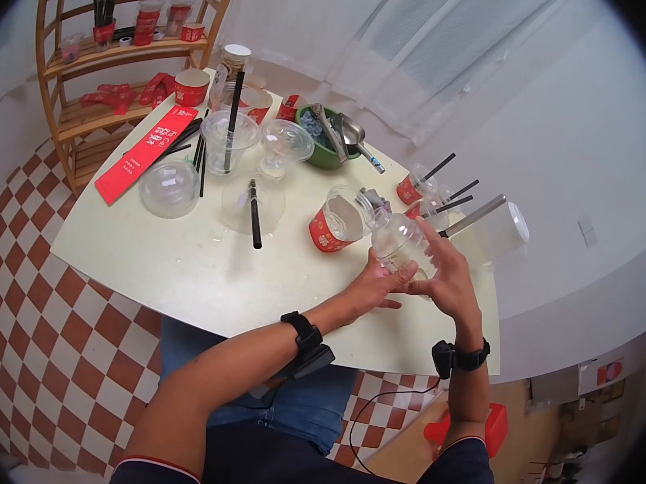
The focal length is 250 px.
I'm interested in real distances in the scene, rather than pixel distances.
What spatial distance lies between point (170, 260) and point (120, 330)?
822 millimetres

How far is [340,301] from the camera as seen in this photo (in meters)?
0.337

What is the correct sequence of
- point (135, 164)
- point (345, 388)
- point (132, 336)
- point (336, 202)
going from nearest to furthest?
point (135, 164) < point (336, 202) < point (345, 388) < point (132, 336)

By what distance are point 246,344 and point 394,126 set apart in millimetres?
1567

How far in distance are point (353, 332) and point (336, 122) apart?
0.470 metres

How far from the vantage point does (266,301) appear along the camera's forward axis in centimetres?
36.2

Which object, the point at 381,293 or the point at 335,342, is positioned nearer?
the point at 381,293

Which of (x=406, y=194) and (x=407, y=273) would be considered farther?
(x=406, y=194)

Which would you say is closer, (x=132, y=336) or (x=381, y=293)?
(x=381, y=293)

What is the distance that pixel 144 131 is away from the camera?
0.340m

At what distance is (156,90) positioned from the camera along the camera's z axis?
76.4 cm

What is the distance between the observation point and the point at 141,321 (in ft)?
2.655

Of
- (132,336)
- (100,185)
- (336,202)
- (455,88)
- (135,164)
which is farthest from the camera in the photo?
(455,88)

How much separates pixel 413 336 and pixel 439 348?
136 millimetres

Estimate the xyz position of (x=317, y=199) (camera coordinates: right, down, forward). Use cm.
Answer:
(-1.2, -8.8, 50.5)

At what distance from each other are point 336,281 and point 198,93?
477 millimetres

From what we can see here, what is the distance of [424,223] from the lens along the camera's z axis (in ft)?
1.184

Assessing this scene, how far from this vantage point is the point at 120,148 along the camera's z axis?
1.004ft

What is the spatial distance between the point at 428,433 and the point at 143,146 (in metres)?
2.040

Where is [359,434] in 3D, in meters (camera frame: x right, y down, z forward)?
(0.209, 1.021, 1.024)

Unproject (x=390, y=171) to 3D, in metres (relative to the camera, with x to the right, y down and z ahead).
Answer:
(0.197, -0.207, 0.690)

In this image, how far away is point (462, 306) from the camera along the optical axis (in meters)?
0.310

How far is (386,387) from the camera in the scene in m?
1.249
